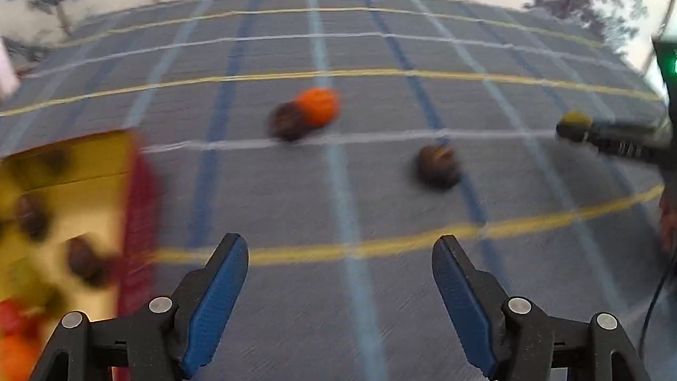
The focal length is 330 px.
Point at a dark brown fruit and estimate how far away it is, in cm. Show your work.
Pixel: (436, 163)
Opposite edges: (437, 145), (437, 188)
Size in the image = 188 - 145 = 43 px
True size ≈ 3.4 cm
Distance = focal length × true size / size in the image = 330 × 3.4 / 43 = 26.1 cm
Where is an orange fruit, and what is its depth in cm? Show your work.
Pixel: (317, 102)
Opposite edges: (309, 89), (330, 121)
Size in the image = √((330 - 309)² + (121 - 89)²) = 38 px
True size ≈ 3.5 cm
Distance = focal length × true size / size in the image = 330 × 3.5 / 38 = 30.4 cm
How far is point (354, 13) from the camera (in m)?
0.51
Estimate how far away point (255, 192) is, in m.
0.24
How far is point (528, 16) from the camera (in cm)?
63.9
